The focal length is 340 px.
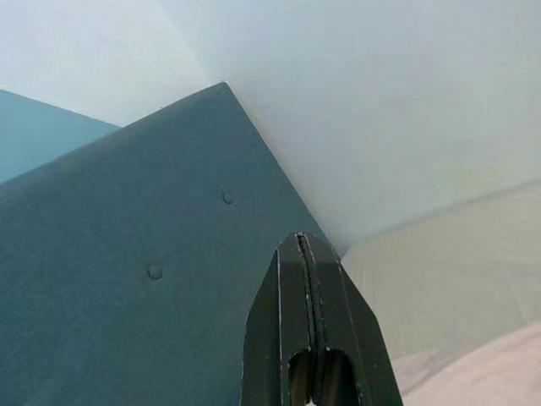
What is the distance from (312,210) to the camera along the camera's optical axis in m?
0.870

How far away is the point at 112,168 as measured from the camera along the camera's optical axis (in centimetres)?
52.9

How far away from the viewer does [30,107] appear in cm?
54.3

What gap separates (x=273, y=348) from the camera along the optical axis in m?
0.068

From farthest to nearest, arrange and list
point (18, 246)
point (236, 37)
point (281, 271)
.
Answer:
point (236, 37), point (18, 246), point (281, 271)

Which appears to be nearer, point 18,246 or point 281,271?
point 281,271

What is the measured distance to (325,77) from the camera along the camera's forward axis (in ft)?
2.481

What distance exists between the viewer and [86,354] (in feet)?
1.367

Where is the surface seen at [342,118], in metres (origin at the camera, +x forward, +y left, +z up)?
(0.769, -0.162, 0.177)

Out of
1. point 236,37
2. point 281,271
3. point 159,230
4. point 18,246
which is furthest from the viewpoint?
point 236,37

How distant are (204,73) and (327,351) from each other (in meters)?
0.837

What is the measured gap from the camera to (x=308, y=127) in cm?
79.6

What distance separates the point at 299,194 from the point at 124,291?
500 mm

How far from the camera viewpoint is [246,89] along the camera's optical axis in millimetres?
807

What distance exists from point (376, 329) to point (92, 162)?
52.8 cm

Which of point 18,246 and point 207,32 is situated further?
point 207,32

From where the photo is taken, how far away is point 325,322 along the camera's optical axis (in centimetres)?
7.0

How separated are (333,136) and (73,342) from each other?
2.028 feet

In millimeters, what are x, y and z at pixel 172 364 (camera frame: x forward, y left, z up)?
(493, 142, -239)

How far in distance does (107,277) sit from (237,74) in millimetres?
537

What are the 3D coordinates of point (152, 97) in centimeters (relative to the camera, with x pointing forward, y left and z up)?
(77.6, 26.6, 22.7)

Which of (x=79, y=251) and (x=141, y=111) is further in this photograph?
(x=141, y=111)

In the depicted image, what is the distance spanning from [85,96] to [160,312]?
412 mm
